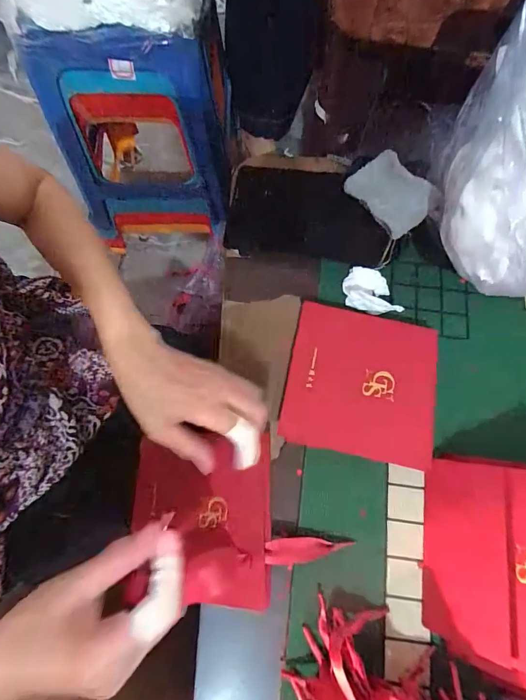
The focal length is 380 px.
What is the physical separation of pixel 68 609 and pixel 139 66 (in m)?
0.638

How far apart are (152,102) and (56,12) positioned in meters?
0.154

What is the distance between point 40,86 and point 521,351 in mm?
773

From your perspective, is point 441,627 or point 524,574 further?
point 441,627

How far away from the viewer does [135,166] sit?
1045mm

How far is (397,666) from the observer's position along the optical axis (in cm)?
34.2

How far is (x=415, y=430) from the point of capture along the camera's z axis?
36.5 centimetres

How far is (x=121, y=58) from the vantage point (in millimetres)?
506

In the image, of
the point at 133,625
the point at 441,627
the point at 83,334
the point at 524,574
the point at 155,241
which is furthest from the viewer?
the point at 155,241

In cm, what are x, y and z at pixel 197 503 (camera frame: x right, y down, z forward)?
(-6.5, 14.8, 38.4)

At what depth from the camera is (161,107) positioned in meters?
0.581

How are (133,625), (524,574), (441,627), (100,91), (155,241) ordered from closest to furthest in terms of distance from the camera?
(133,625)
(524,574)
(441,627)
(100,91)
(155,241)

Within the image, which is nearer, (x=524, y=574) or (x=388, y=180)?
(x=524, y=574)

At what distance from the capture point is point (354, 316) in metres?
0.395

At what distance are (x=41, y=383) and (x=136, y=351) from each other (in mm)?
177

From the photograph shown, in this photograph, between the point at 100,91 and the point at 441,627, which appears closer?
the point at 441,627

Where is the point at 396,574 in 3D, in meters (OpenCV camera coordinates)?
(0.122, 0.202, 0.363)

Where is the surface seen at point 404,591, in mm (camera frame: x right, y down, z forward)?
(126, 214, 359)

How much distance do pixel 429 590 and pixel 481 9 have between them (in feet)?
1.628

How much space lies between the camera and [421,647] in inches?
13.65

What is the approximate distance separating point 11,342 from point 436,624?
1.527ft

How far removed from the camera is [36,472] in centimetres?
41.8

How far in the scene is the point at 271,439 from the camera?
1.281ft
